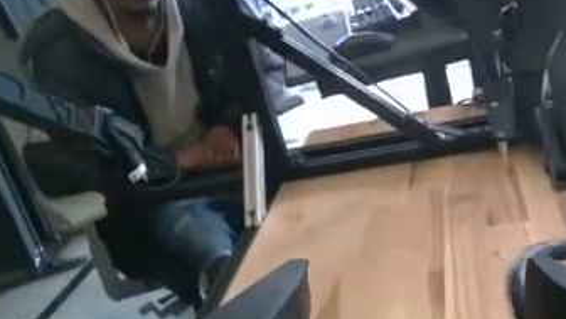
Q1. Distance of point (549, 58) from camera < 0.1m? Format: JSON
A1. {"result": false}

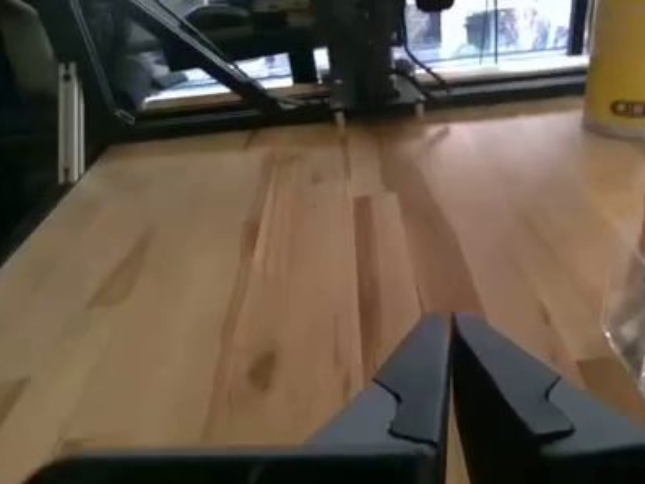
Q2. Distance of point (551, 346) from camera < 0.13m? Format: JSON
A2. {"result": false}

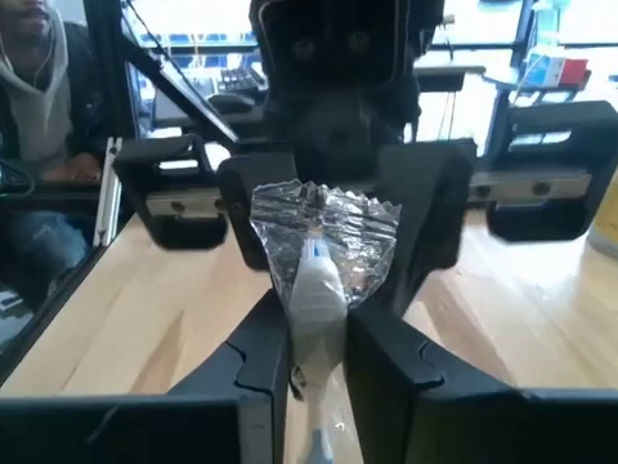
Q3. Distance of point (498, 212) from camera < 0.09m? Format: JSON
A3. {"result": false}

